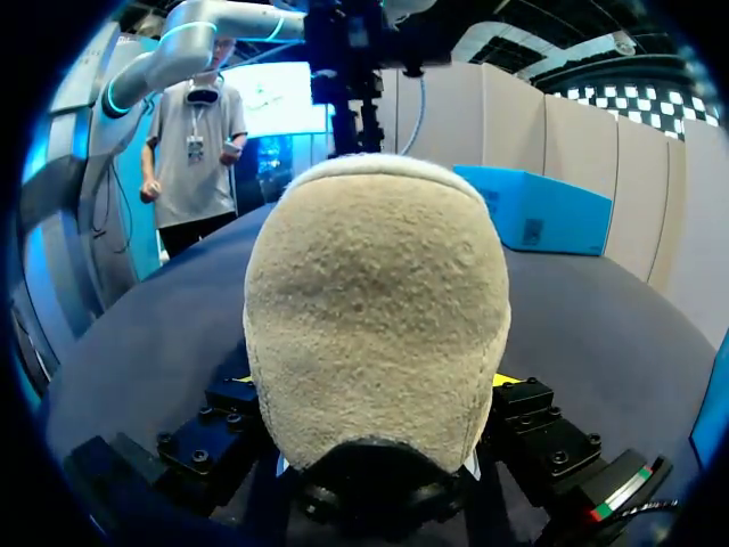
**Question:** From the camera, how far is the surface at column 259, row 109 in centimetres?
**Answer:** ~129.5 cm

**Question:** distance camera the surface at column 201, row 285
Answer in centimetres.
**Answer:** ~24.6 cm

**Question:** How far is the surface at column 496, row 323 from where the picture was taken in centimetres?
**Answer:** ~5.9 cm

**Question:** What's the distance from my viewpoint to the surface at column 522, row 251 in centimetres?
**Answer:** ~37.6 cm

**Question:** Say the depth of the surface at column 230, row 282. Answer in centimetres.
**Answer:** ~25.8 cm

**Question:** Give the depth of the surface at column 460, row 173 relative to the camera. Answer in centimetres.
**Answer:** ~58.6 cm

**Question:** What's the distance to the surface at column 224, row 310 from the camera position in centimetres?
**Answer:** ~20.4 cm

